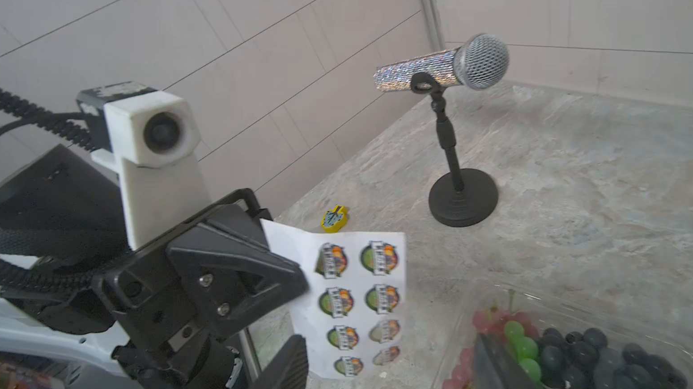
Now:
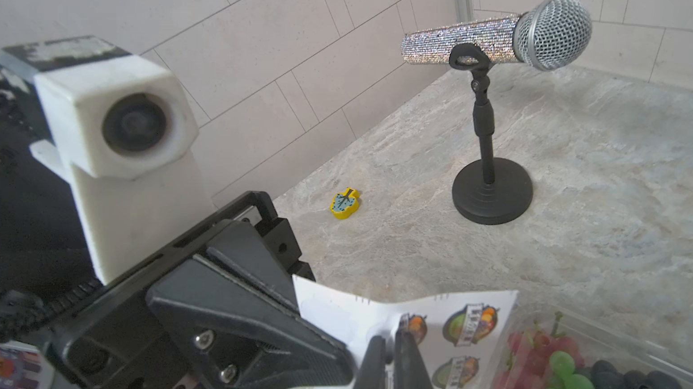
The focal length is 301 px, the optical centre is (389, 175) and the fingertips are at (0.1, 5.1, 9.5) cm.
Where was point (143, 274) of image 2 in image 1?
[163, 238]
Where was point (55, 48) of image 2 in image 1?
[112, 89]
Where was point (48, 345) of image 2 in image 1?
[102, 282]
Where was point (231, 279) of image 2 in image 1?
[224, 235]
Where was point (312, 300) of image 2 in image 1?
[275, 235]
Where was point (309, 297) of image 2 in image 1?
[272, 233]
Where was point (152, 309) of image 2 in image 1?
[170, 258]
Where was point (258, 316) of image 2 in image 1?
[242, 253]
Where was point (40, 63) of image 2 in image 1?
[106, 97]
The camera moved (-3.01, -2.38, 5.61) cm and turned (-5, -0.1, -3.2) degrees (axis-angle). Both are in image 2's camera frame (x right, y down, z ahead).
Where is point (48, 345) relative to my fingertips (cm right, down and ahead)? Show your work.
In image 1: (102, 282)
Lens distortion: small
With the camera's turn undone = (102, 282) rotated by (5, 0.1, 3.2) degrees = (105, 238)
Disparity in y = 238 - 345 = -107 px
Pixels from centre = 238 - 175 = 63 px
Depth = (focal length · move down - pixels from centre · move ahead) / disparity = (301 · (-2.38) - 63 · 5.61) / (-107) = (-716.38 - 353.43) / (-107) = -1069.81 / (-107) = 10.0 cm
Right of the camera ≈ -11.4 cm
Down from the camera ≈ 5.3 cm
From the fingertips = (right, down, depth) - fingertips = (-11.4, 5.3, 10.0) - (0.1, 5.1, 9.5) = (-11.5, 0.2, 0.5) cm
Between the fingers? no
